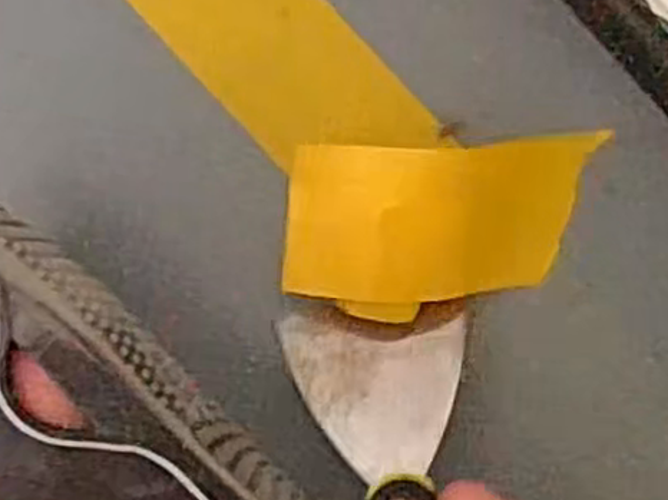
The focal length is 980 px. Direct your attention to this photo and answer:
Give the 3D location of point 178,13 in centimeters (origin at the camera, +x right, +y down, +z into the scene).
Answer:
(-7.7, -11.8, 49.1)

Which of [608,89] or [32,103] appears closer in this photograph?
[608,89]

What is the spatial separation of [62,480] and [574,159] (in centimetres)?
28.4

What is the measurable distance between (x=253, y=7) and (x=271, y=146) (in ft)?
0.229

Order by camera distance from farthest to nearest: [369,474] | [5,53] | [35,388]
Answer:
[5,53]
[369,474]
[35,388]

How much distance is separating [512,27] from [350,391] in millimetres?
202

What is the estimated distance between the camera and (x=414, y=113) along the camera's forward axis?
1.637ft

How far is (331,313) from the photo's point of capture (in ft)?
1.652

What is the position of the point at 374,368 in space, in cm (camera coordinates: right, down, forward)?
(2.0, 5.9, 49.0)

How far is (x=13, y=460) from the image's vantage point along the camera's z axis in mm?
419

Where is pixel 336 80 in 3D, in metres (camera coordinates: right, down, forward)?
(0.001, -0.085, 0.494)

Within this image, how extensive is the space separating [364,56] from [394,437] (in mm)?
190

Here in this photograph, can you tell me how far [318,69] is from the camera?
0.494 m

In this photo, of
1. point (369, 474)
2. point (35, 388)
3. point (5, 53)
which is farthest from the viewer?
point (5, 53)

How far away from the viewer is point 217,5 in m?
0.491

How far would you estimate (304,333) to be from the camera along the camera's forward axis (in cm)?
50.3

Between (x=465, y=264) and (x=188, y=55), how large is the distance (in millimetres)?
174

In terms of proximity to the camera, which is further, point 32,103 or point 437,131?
point 32,103

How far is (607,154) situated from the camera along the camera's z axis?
49.5 cm

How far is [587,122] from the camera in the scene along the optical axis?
1.619 feet

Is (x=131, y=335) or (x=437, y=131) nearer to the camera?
(x=131, y=335)

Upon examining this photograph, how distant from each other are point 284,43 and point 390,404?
0.187m

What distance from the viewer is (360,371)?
491 millimetres
